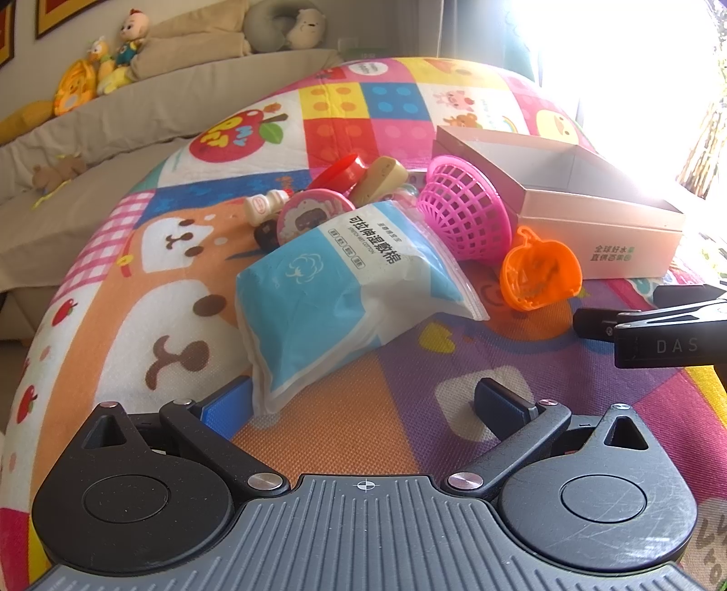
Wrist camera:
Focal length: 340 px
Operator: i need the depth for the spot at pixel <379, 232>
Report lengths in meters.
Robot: About 0.165 meters.
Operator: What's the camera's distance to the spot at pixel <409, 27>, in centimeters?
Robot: About 77.8 centimeters.
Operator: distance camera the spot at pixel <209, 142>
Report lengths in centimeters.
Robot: About 39.0 centimeters.
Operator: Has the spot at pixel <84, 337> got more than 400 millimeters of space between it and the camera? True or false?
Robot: False.
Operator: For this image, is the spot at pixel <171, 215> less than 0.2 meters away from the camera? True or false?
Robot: False.
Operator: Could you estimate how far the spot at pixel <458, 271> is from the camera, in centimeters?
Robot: About 17.2 centimeters.
